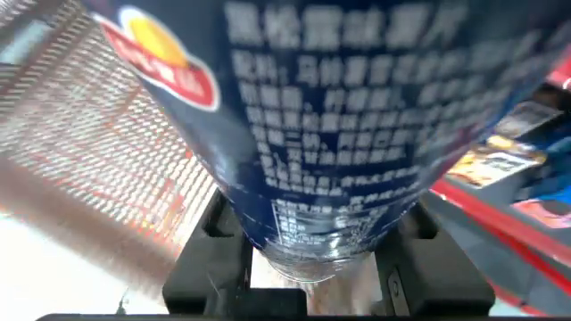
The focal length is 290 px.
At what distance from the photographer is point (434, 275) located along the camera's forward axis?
66 mm

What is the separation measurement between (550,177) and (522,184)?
0.210ft

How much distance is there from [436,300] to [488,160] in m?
0.62

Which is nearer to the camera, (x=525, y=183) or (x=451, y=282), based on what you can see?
(x=451, y=282)

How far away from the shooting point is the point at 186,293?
0.07m

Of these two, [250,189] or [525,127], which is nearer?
[250,189]

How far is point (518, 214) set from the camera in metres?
0.64

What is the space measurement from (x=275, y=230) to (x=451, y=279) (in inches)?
1.63

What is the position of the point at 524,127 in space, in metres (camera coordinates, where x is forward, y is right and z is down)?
(0.563, 0.459, -0.069)

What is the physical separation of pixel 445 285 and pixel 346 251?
0.02m

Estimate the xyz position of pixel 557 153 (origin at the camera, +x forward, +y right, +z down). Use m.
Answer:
(0.576, 0.534, -0.017)

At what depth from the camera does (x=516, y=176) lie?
0.64 meters

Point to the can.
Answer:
(330,116)

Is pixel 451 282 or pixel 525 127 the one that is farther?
pixel 525 127

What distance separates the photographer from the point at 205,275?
6.8cm

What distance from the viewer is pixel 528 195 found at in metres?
0.61

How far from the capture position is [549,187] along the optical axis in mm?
574

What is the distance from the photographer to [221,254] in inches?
2.93
